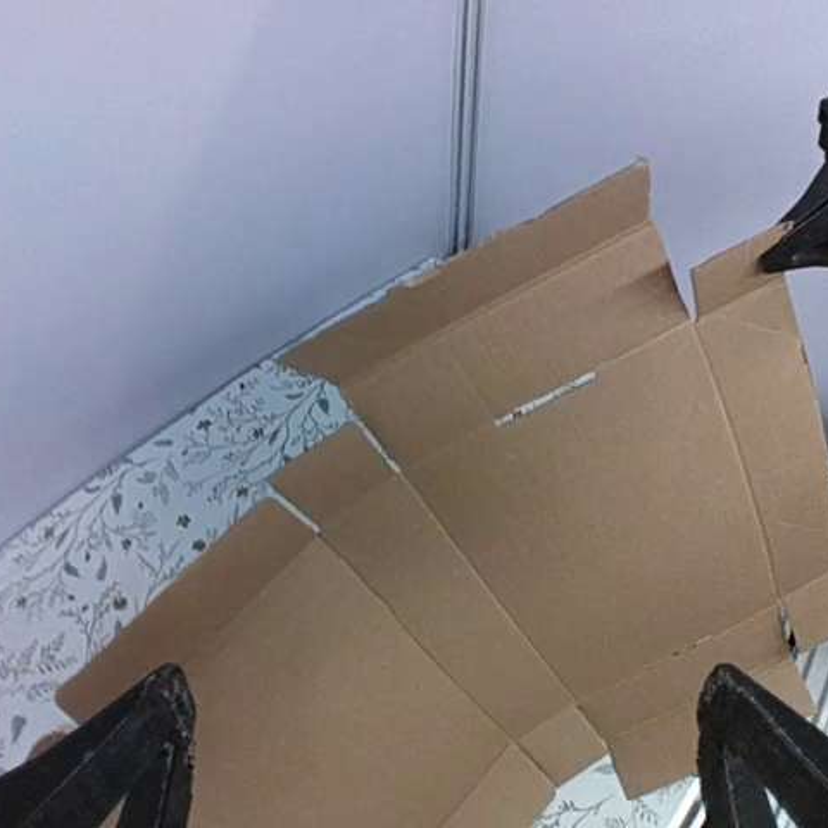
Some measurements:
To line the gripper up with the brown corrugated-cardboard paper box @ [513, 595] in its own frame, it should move 43 mm right and 181 mm down.
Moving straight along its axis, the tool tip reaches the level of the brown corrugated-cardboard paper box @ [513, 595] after 221 mm.
